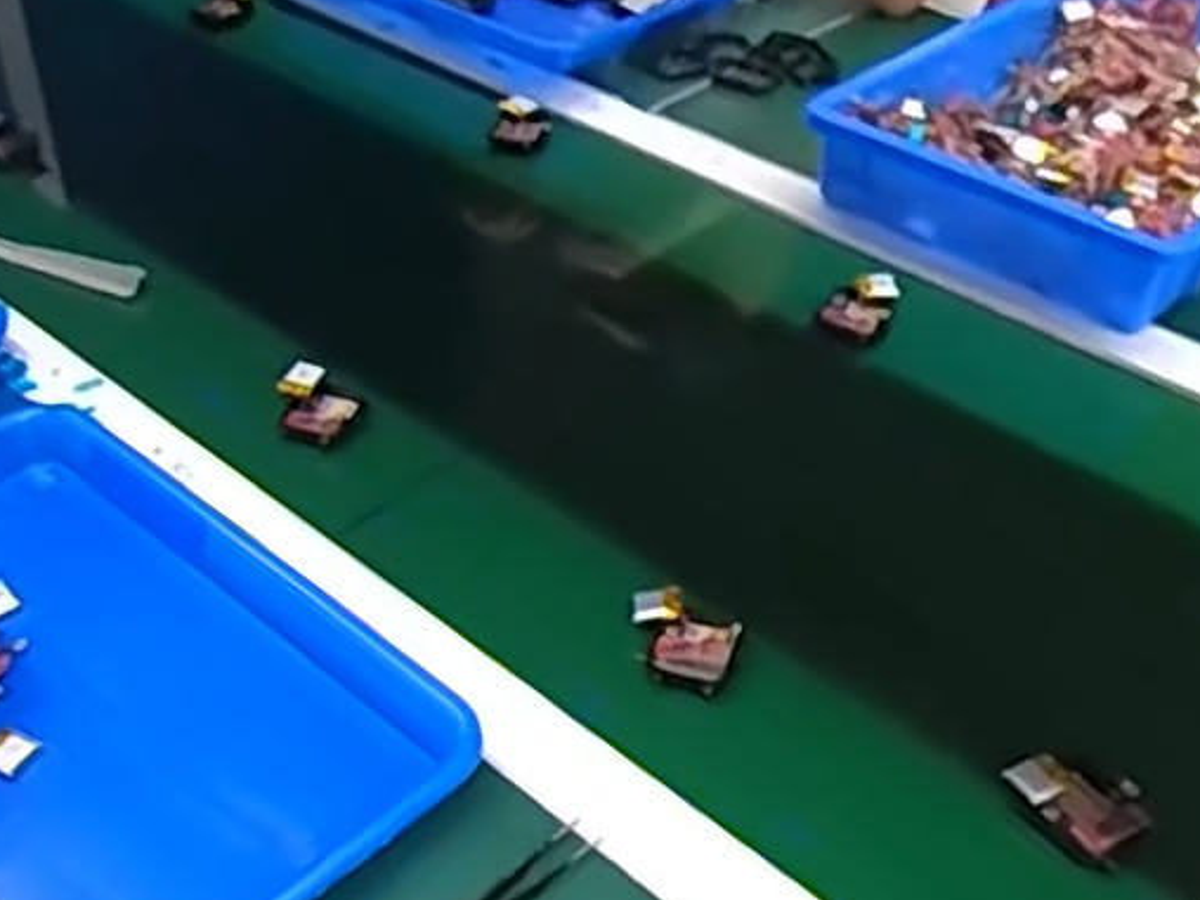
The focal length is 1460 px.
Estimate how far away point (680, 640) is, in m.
0.645
